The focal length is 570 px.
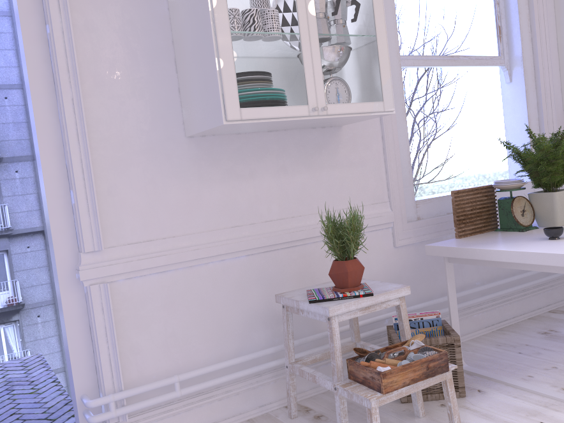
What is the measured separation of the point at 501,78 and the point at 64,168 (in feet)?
9.25

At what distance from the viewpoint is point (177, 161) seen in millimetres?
2363

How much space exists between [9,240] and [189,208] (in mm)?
3377

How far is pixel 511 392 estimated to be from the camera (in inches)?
94.2

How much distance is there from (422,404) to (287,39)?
1536 millimetres

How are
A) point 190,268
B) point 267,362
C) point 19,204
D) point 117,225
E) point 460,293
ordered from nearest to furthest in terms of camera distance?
point 117,225, point 190,268, point 267,362, point 460,293, point 19,204

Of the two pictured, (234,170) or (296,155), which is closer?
(234,170)

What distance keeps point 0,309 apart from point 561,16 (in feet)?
16.3

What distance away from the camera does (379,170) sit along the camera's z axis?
115 inches

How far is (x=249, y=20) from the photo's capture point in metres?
2.09

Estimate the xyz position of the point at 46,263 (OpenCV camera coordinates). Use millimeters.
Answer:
(-2170, 476, 5219)

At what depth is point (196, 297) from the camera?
2.40 metres

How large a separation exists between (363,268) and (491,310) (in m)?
1.50

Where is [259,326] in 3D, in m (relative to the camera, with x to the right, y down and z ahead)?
(-0.10, 0.52, 2.55)

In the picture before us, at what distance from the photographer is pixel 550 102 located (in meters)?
3.62

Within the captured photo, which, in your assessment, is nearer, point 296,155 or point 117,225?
point 117,225

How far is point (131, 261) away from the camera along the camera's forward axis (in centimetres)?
224

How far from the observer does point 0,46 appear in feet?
16.5

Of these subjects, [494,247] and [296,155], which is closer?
[494,247]

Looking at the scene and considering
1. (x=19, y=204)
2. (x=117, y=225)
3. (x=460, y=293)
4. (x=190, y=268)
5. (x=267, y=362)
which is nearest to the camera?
(x=117, y=225)

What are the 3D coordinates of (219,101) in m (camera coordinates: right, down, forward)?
(-0.23, -0.40, 2.05)

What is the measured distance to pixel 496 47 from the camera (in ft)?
11.8

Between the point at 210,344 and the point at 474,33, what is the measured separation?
8.13ft
